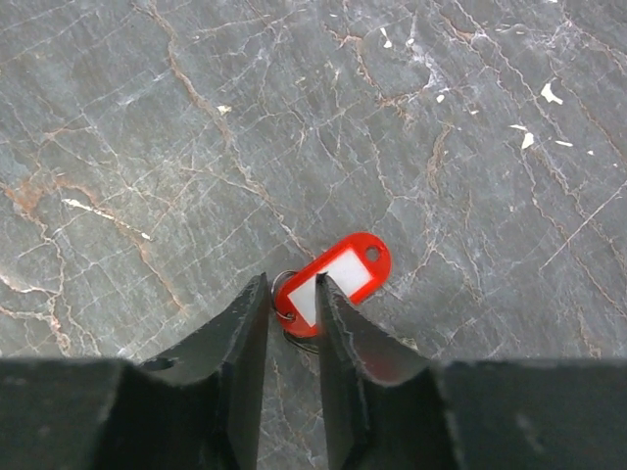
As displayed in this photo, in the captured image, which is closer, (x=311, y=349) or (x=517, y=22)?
(x=311, y=349)

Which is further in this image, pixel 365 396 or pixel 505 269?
pixel 505 269

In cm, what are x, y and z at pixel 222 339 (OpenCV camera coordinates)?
(-1.9, 2.2, 8.8)

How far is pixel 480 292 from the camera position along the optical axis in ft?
0.560

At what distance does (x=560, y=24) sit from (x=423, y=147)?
9.1 cm

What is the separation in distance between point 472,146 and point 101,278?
0.504ft

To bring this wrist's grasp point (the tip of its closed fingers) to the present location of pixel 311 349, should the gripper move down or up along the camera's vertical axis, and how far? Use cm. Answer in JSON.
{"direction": "down", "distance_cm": 2.5}

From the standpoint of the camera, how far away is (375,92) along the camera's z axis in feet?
0.570

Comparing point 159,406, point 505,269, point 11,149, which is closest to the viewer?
point 159,406

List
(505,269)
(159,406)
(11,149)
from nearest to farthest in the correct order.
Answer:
(159,406), (11,149), (505,269)

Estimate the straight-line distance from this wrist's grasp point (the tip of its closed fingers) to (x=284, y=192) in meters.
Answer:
0.036

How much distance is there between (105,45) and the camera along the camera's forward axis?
156 millimetres

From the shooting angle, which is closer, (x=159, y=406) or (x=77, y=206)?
(x=159, y=406)

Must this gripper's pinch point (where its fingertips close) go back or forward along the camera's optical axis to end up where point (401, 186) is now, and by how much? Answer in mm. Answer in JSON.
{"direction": "forward", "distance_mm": 21}

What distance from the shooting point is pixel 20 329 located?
0.138 meters

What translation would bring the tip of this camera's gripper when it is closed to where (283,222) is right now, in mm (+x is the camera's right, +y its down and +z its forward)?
(-3, -22, 11)

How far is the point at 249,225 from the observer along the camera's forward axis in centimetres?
15.7

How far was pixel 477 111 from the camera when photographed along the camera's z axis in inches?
7.13

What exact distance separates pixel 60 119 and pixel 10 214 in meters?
0.038

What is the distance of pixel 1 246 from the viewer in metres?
0.141

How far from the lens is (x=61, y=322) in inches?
5.56

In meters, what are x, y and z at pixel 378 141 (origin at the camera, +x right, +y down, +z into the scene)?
(0.026, -0.037, 0.171)

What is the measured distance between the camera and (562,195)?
0.601 ft

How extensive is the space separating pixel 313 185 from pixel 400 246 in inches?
1.63

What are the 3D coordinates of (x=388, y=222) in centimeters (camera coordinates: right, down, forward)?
(2.9, -0.5, 16.7)

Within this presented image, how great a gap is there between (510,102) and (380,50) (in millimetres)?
61

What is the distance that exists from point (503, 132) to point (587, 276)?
7.0cm
